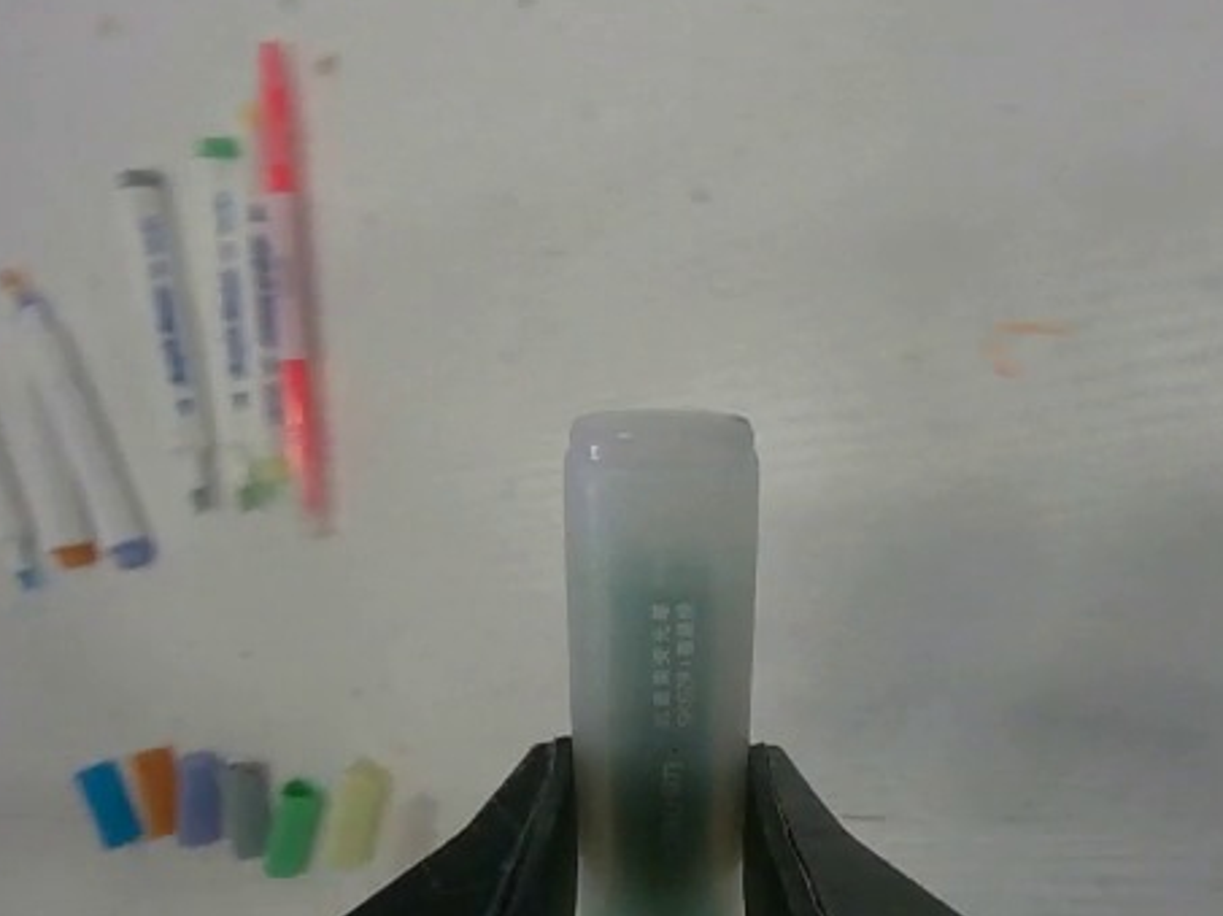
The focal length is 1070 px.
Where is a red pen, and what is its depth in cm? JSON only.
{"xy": [279, 141], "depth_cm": 31.1}
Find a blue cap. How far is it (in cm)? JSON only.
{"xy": [98, 779], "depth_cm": 38.3}
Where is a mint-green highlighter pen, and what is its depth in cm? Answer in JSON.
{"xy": [657, 479], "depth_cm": 12.2}
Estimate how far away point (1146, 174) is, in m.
0.200
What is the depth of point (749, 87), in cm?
23.9
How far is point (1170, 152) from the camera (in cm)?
19.8
